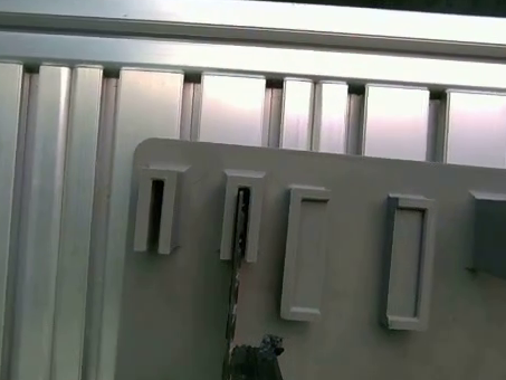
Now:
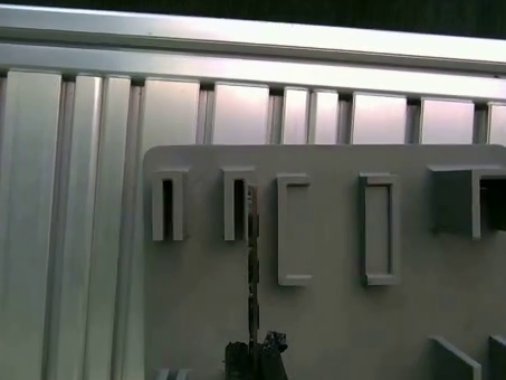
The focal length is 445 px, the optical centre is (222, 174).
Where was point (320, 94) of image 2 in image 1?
[326, 86]
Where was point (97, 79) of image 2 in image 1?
[64, 70]
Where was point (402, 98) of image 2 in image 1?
[424, 91]
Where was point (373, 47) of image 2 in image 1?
[390, 30]
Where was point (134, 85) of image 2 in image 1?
[108, 76]
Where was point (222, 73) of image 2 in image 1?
[212, 62]
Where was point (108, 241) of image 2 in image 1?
[77, 259]
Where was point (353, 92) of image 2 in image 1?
[366, 83]
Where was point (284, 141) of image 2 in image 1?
[284, 141]
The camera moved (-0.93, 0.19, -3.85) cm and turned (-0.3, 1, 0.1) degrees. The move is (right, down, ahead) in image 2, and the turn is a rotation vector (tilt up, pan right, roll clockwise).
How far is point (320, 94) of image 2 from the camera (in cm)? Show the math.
In image 1: (326, 86)
Lens distortion: small
With the camera's turn undone = (326, 86) rotated by (0.3, -1, -0.1) degrees = (318, 84)
Disparity in y = 84 - 94 = -10 px
Pixels from centre = 84 - 174 = -90 px
Depth = (focal length * move down - pixels from centre * move ahead) / disparity = (445 * 0.19 - (-90) * (-3.85)) / (-10) = (84.55 - 346.5) / (-10) = -261.95 / (-10) = 26.2 cm
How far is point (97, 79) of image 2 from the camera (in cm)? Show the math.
In image 1: (64, 70)
Lens distortion: small
With the camera's turn undone = (64, 70) rotated by (0.3, -1, -0.1) degrees = (55, 67)
Disparity in x = 55 - 97 = -42 px
Pixels from centre = 55 - 222 = -167 px
Depth = (focal length * move right - pixels from centre * move ahead) / disparity = (445 * (-0.93) - (-167) * (-3.85)) / (-42) = (-413.85 - 642.95) / (-42) = -1056.8 / (-42) = 25.2 cm
